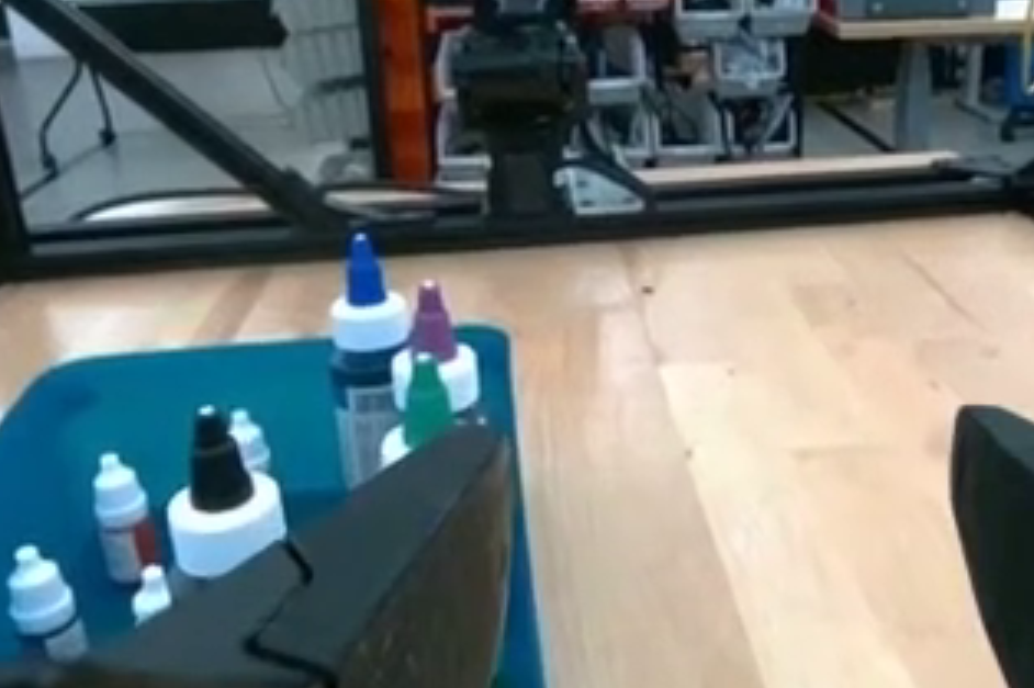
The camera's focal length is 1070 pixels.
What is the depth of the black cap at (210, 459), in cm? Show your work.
Physical span: about 2.3 cm
Opposite edges: (197, 419), (226, 507)
Span in pixels = sqrt((226 - 197)^2 + (507 - 419)^2) = 93 px
Distance from the camera = focal length * physical span / span in pixels = 1070 * 2.3 / 93 = 26.5 cm
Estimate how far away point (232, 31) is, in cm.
350.9
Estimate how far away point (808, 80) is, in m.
2.43
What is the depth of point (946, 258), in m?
0.70
